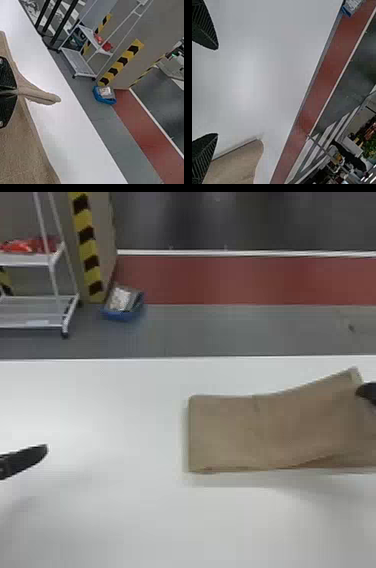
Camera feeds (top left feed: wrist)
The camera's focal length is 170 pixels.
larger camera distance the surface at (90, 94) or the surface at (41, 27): surface at (41, 27)
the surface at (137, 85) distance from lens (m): 3.5
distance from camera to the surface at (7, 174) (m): 0.2
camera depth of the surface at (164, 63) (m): 6.4
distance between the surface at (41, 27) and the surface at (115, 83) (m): 1.5
